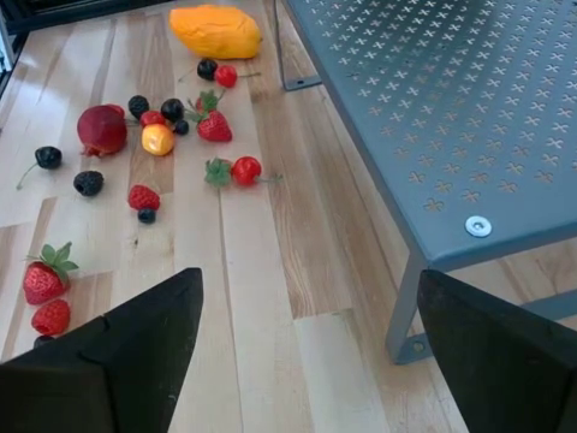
Prompt: Does the red round fruit at (102, 129) stretch wider than 7.7cm? Yes or no?
Response: No.

